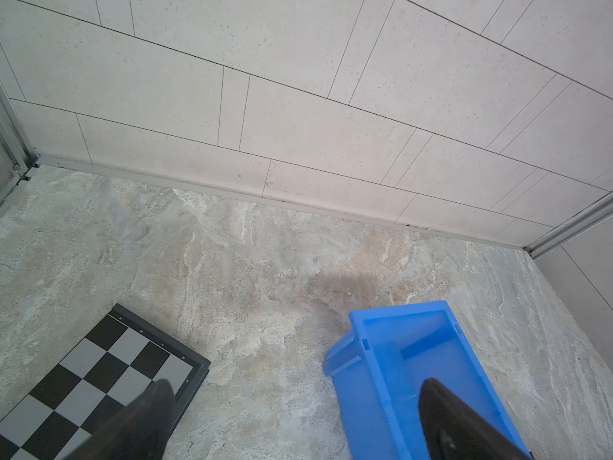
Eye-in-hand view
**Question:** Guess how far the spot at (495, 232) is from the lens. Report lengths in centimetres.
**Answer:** Approximately 67.0 cm

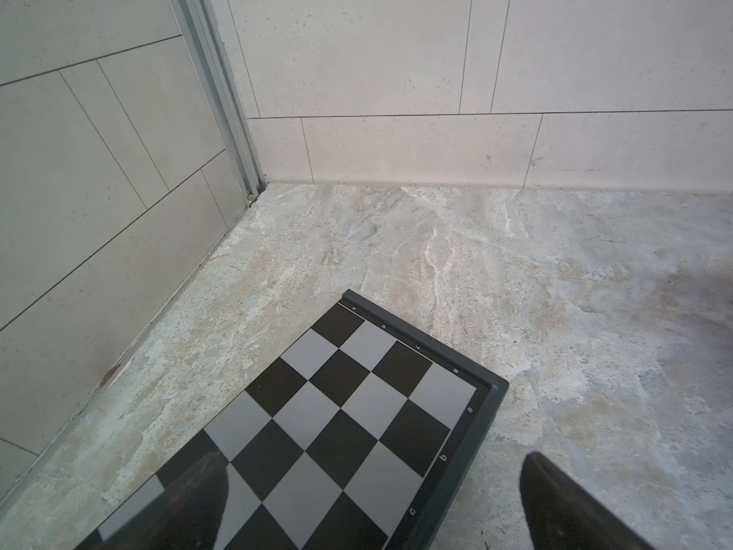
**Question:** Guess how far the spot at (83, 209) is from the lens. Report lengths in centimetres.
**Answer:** Approximately 28.0 cm

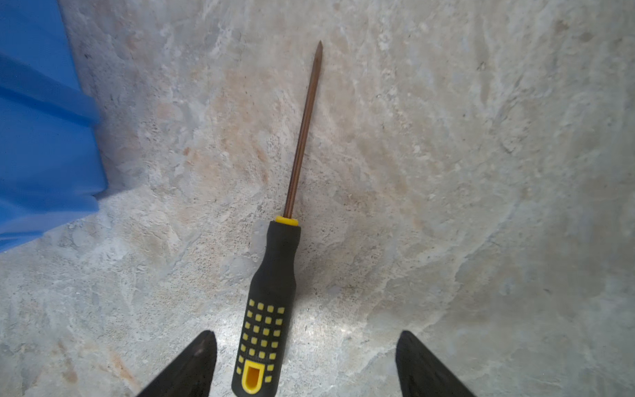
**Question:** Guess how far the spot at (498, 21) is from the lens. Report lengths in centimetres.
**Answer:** Approximately 12.9 cm

